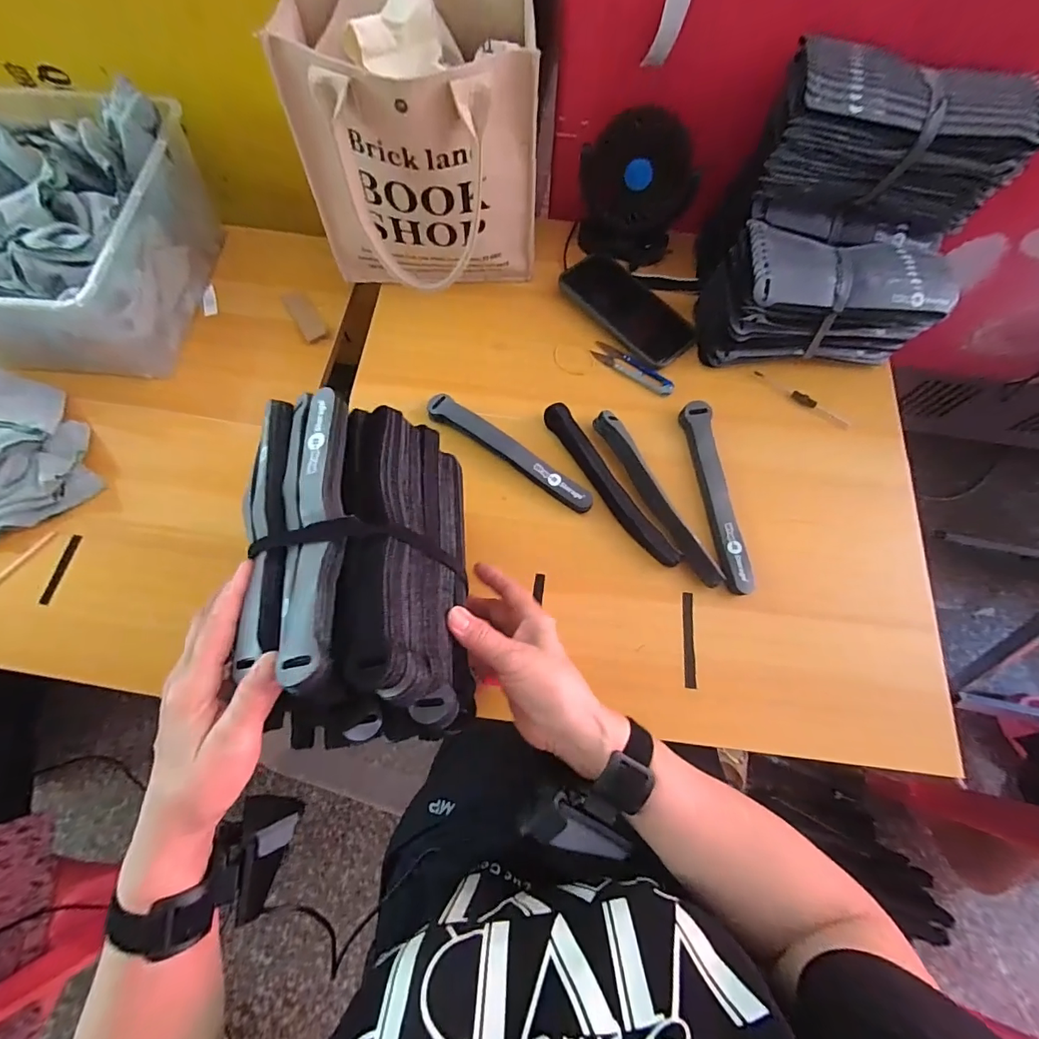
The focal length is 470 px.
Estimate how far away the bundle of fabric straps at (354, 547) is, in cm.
31.6
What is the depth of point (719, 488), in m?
0.45
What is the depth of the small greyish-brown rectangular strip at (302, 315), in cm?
57.9
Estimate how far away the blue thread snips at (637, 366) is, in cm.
51.5
